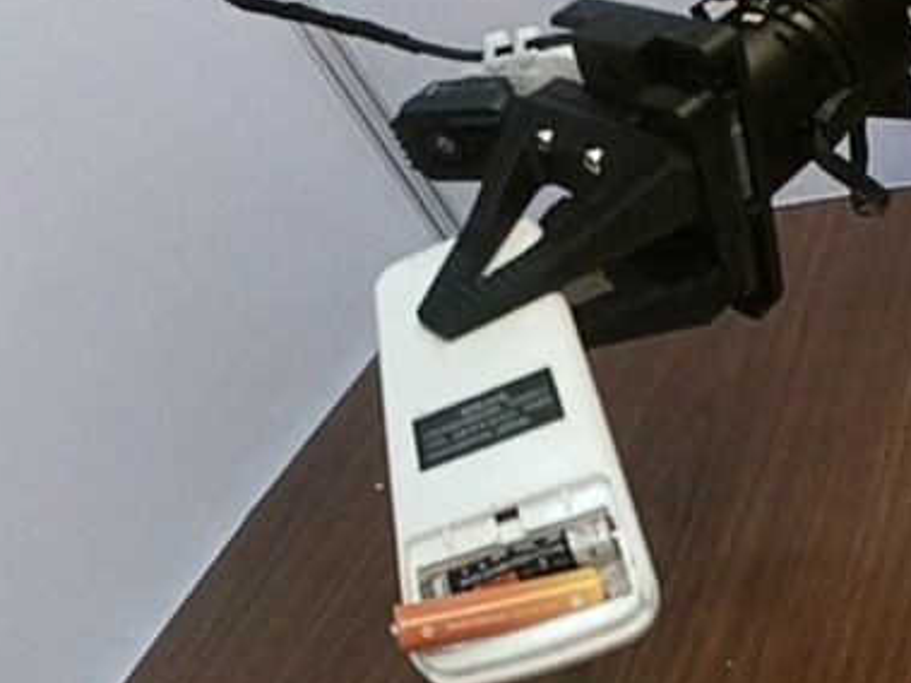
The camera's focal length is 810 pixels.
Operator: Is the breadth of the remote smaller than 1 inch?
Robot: nope
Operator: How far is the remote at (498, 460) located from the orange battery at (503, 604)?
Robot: 1.4 inches
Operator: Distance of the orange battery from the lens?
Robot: 6.3 inches
